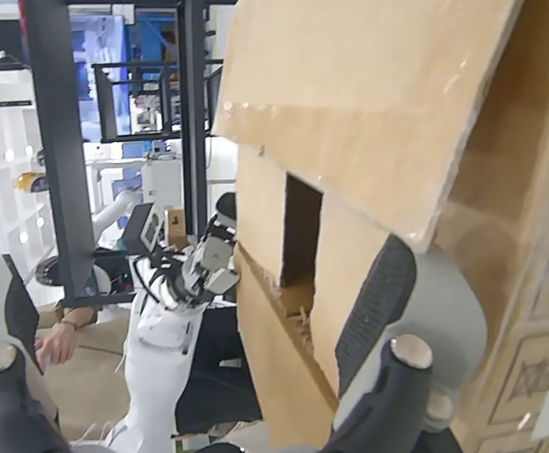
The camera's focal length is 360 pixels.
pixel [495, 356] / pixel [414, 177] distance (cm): 5.5
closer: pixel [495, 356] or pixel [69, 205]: pixel [495, 356]
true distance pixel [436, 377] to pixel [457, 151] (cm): 5.3
